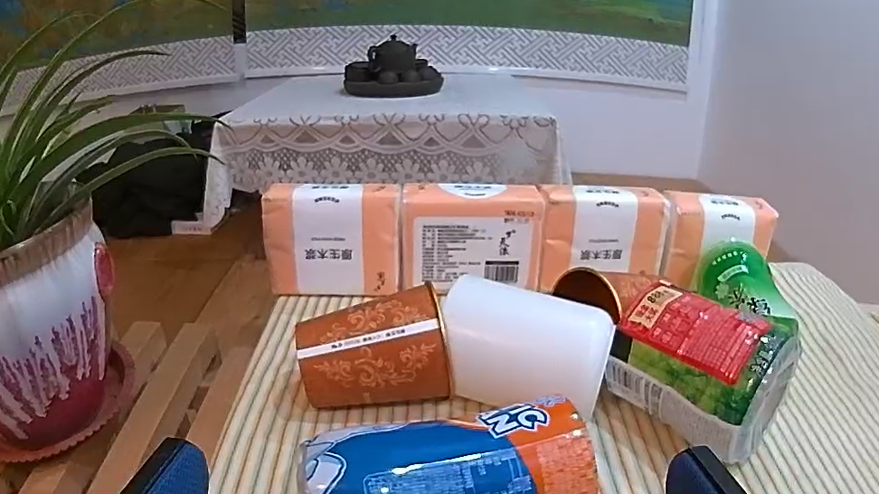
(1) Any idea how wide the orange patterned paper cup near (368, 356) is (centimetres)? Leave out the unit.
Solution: 6.1
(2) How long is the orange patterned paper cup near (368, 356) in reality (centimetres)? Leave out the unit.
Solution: 8.5
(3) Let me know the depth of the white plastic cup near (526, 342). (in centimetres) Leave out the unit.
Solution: 30.5
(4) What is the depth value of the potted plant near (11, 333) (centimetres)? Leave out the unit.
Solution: 24.3
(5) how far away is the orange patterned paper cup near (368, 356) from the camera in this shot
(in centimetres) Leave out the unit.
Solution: 31.2
